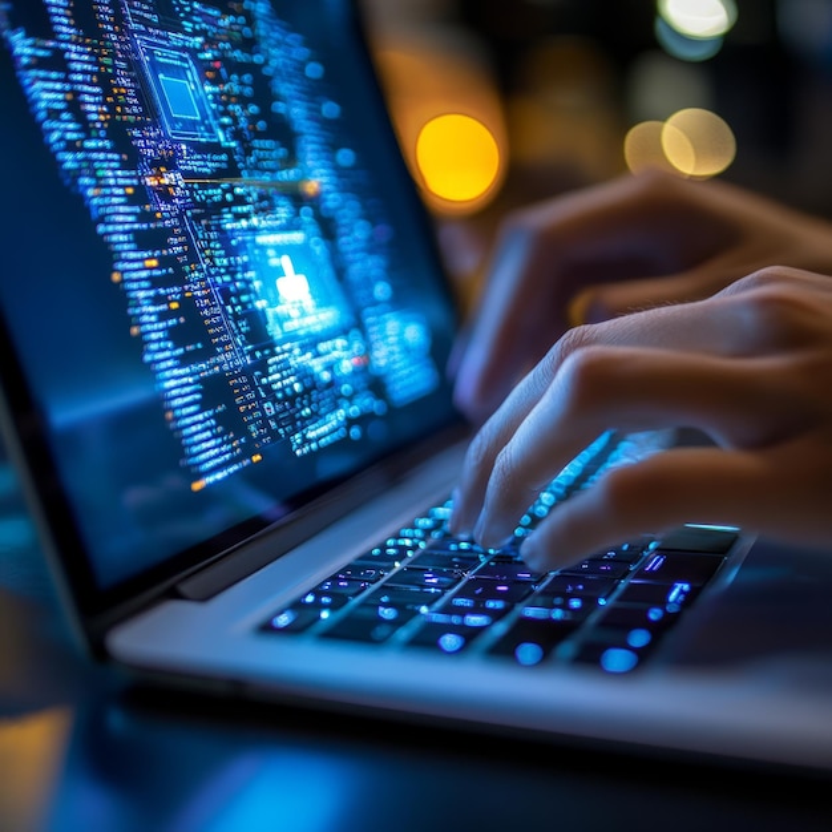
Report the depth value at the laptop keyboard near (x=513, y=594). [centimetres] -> 40.7
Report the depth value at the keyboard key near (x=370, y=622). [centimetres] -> 39.2
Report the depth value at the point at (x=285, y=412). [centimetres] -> 49.1
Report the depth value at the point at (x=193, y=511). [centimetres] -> 44.4
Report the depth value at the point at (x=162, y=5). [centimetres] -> 48.3
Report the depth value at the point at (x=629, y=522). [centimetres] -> 37.8
